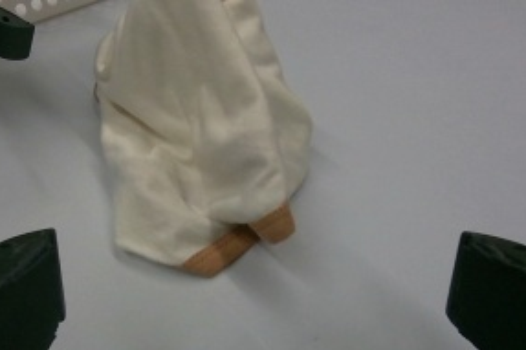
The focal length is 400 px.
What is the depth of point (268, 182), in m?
0.153
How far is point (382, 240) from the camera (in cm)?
17.8
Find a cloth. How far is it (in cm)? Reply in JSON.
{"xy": [200, 138], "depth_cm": 17.4}
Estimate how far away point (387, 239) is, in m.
0.179
